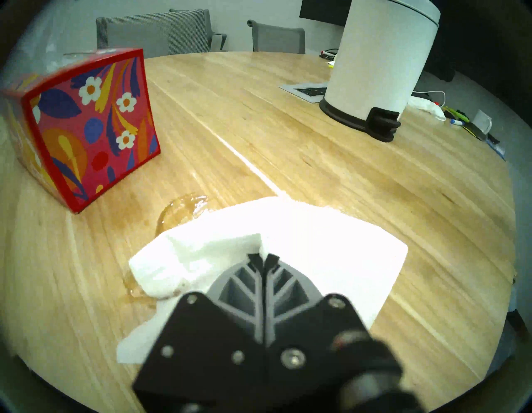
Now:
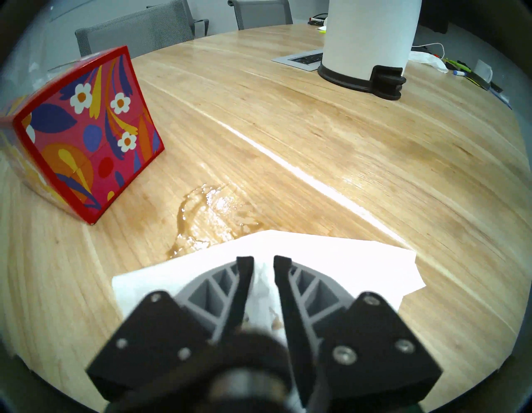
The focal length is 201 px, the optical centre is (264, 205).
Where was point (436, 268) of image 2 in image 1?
[402, 306]
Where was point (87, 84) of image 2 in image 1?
[98, 78]
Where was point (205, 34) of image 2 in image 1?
[220, 49]
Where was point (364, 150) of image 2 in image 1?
[349, 185]
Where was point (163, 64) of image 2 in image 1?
[174, 70]
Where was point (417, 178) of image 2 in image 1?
[396, 218]
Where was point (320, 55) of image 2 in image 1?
[324, 89]
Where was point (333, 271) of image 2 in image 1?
hidden
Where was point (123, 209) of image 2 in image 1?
[109, 204]
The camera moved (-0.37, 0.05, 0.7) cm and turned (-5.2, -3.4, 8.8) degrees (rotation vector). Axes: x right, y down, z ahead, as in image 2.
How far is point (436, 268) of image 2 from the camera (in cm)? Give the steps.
In image 1: (402, 306)
Lens distortion: too large to triangulate
Depth ≈ 14.2 cm
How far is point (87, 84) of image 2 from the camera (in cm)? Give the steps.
In image 1: (98, 78)
Lens distortion: too large to triangulate
Depth ≈ 12.6 cm
